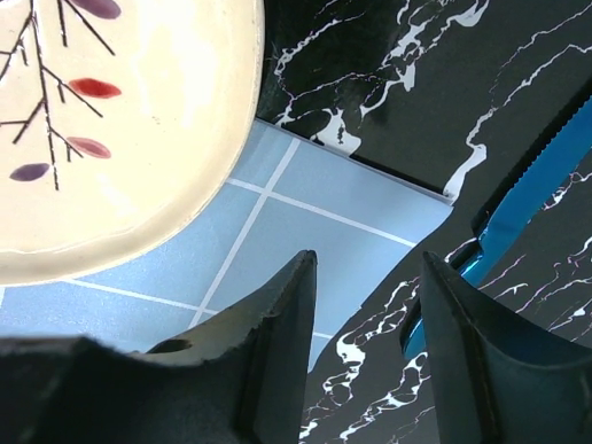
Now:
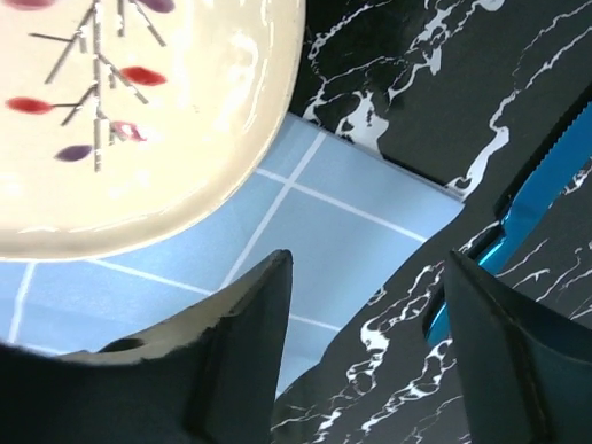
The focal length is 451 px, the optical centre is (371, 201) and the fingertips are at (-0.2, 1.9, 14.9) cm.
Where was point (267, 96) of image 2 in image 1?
[232, 103]
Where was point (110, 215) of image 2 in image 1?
[78, 234]
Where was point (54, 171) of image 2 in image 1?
[11, 191]
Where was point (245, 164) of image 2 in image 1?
[215, 175]
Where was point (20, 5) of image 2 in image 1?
out of view
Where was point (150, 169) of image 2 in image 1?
[115, 185]
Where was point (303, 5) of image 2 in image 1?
[261, 6]
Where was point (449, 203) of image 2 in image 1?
[437, 206]
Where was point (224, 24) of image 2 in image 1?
[177, 29]
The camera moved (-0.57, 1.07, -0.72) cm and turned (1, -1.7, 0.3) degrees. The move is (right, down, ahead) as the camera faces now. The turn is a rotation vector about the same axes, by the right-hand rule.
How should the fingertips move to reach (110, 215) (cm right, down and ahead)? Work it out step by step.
In image 1: (78, 234)
Lens distortion: small
Without the rotation = (78, 234) rotated by (-1, 1.7, -0.3) degrees = (96, 243)
Shift in y = 243 − 215 = 28 px
Pixels from centre = 243 − 201 = 42 px
Depth = (focal length × move down − pixels from centre × move ahead) ÷ shift = (451 × 1.07 − 42 × (-0.72)) ÷ 28 = (482.57 − (-30.24)) ÷ 28 = 512.81 ÷ 28 = 18.3 cm
Right of the camera = (x − centre x) × depth ÷ focal length = (110 − 371) × 18.3 ÷ 451 = -10.6 cm
Down from the camera = (y − centre y) × depth ÷ focal length = (215 − 201) × 18.3 ÷ 451 = 0.6 cm
From the fingertips = (right, down, depth) − fingertips = (-10.6, 0.6, 18.3) − (-0.2, 1.9, 14.9) = (-10.4, -1.3, 3.4) cm
Would the fingertips close on that exact spot? no
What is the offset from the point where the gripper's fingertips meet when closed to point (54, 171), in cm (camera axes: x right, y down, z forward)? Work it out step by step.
In image 1: (11, 191)
Lens distortion: small
Without the rotation = (11, 191) rotated by (-1, 1.7, -0.3) degrees = (32, 201)
Shift in y = 201 − 171 = 30 px
Pixels from centre = 201 − 201 = 0 px
Depth = (focal length × move down − pixels from centre × move ahead) ÷ shift = (451 × 1.07 − 0 × (-0.72)) ÷ 30 = (482.57 − 0) ÷ 30 = 482.57 ÷ 30 = 16.1 cm
Right of the camera ≈ -11.5 cm
Down from the camera ≈ -1.1 cm
From the fingertips = (right, down, depth) − fingertips = (-11.5, -1.1, 16.1) − (-0.2, 1.9, 14.9) = (-11.3, -3.0, 1.2) cm
Would the fingertips close on that exact spot? no
